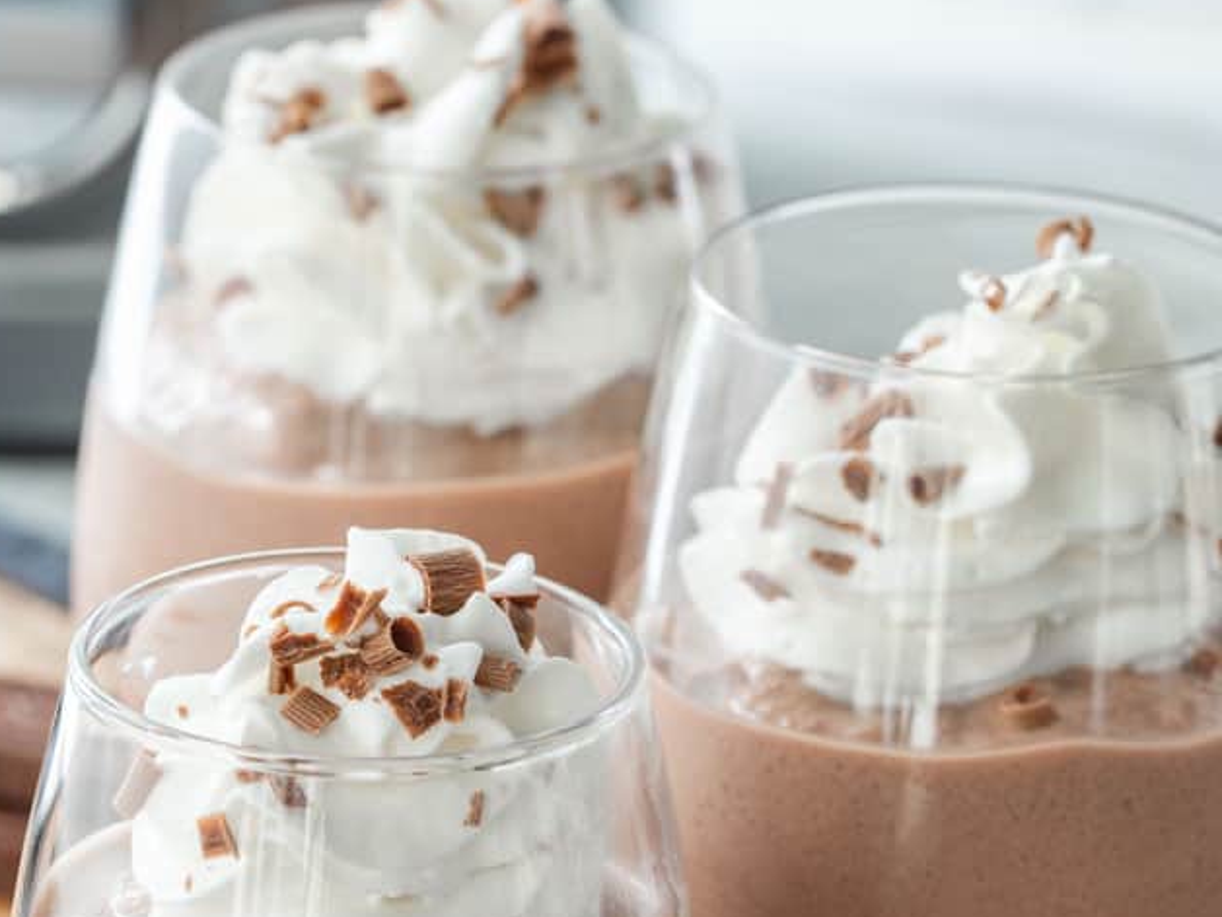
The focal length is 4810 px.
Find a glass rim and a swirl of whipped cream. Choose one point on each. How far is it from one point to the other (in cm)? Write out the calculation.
Glass rim: at (341, 766), depth ≈ 54.1 cm
Swirl of whipped cream: at (425, 219), depth ≈ 66.4 cm
Offset in the image plane ≈ 7.7 cm
Depth offset = 66.4 - 54.1 = 12.3 cm
Straight-line distance = sqrt(offset in the image plane^2 + depth offset^2) = sqrt(7.7^2 + 12.3^2) = 14.5 cm
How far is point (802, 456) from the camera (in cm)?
60.2
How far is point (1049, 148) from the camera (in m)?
1.17
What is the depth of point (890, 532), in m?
0.59
